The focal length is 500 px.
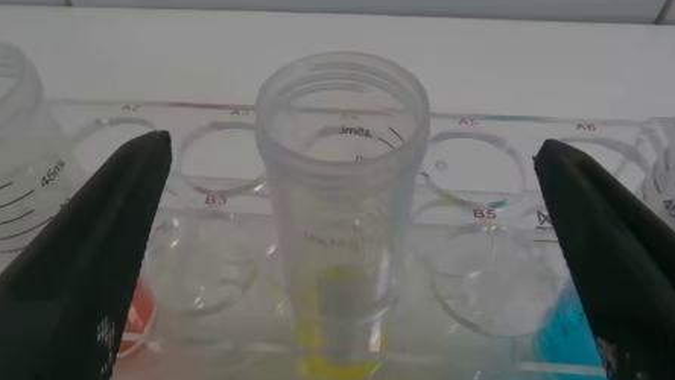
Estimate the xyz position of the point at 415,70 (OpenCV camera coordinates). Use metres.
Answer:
(0.045, -0.070, 0.290)

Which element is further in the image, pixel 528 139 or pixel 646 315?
pixel 528 139

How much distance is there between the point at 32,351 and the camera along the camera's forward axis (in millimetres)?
65

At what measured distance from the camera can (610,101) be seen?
279mm

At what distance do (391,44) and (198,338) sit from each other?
0.212 metres

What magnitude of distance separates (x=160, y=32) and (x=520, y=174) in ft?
0.756

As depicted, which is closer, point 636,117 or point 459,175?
point 459,175

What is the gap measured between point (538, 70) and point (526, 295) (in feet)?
0.510

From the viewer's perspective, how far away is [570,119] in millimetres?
268

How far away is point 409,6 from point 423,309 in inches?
8.44

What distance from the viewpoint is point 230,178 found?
233 mm

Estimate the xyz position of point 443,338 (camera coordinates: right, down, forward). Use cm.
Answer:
(3.8, 5.3, 18.1)

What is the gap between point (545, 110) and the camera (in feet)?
0.893

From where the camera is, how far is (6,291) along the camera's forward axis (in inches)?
2.85

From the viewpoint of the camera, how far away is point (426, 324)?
0.184 meters

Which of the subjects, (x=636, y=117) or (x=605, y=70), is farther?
(x=605, y=70)

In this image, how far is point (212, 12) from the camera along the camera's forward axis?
32.4 cm

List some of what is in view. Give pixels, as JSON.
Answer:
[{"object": "yellow tube", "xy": [339, 207]}]
